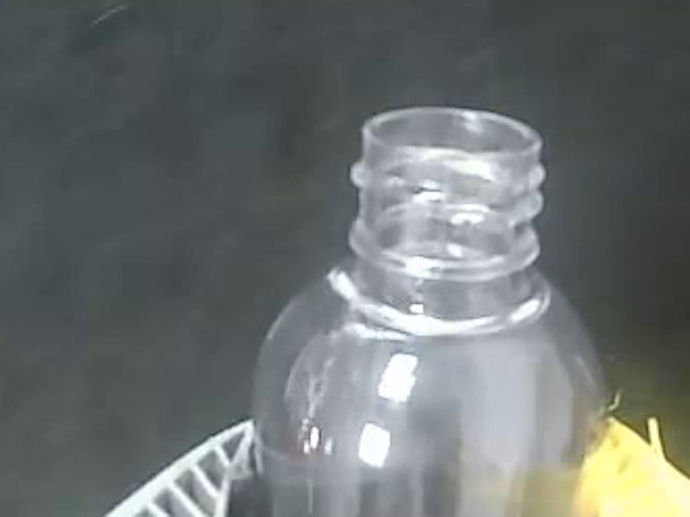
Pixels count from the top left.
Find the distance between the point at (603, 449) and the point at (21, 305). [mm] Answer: 168
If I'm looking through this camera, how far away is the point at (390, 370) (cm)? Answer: 10.3
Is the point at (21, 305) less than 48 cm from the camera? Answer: yep
